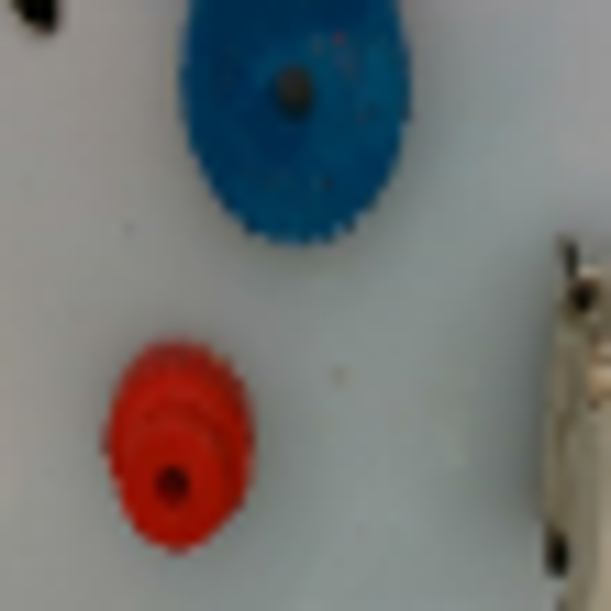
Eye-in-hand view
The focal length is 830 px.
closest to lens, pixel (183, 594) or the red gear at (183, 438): the red gear at (183, 438)
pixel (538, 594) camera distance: 30.0 centimeters
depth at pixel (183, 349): 28.8 centimeters
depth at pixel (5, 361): 30.1 centimeters
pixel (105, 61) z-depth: 27.2 centimeters
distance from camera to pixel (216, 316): 28.8 centimeters
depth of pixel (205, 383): 27.9 centimeters
